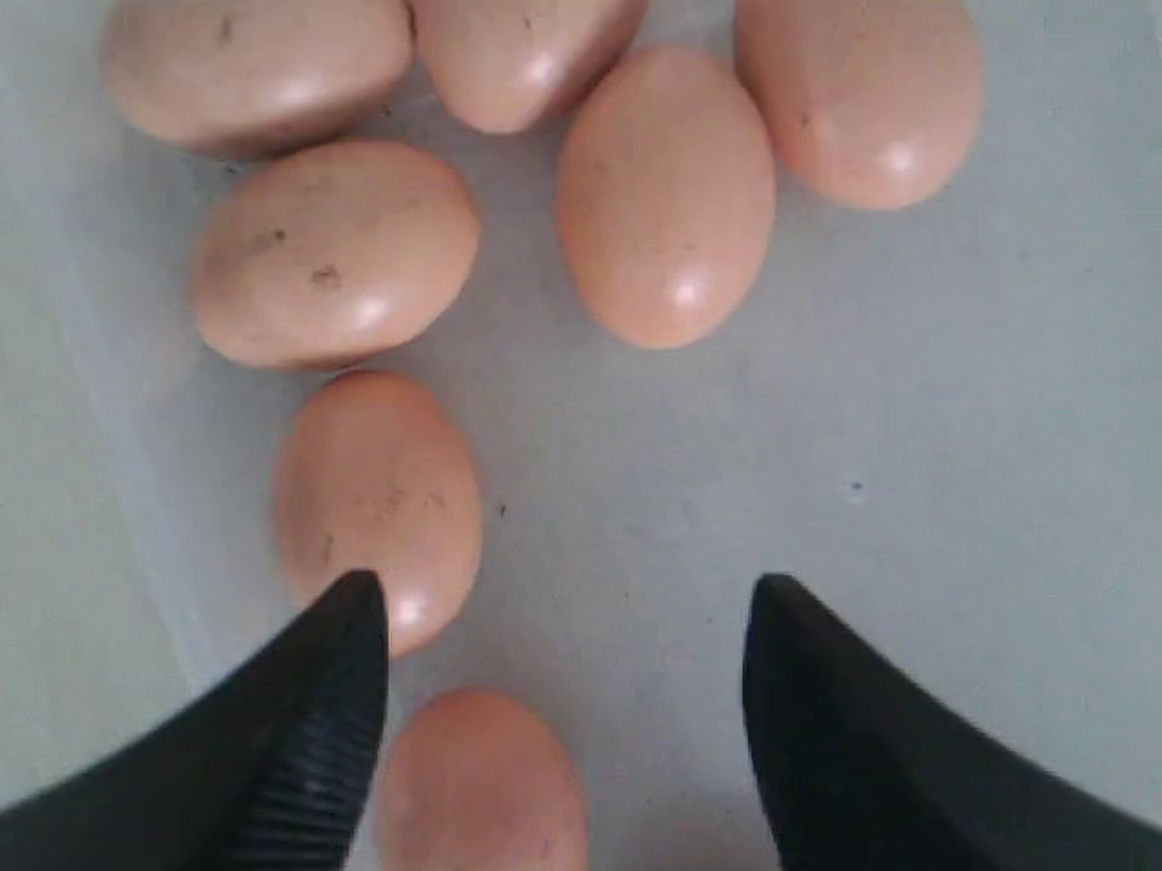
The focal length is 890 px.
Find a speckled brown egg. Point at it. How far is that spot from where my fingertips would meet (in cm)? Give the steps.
Where the fingertips would meet: at (574, 636), depth ≈ 12.0 cm
Speckled brown egg: at (667, 164), depth ≈ 16.0 cm
Ahead = object depth - fingertip depth = 16.0 - 12.0 = 4.0 cm
Right of the fingertips ≈ 1.6 cm
Down from the fingertips ≈ -7.4 cm
Straight-line distance = sqrt(ahead^2 + right^2 + down^2) = sqrt(4.0^2 + 1.6^2 + (-7.4)^2) = 8.6 cm
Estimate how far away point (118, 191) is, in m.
0.20
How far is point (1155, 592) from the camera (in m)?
0.22
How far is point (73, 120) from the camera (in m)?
0.20
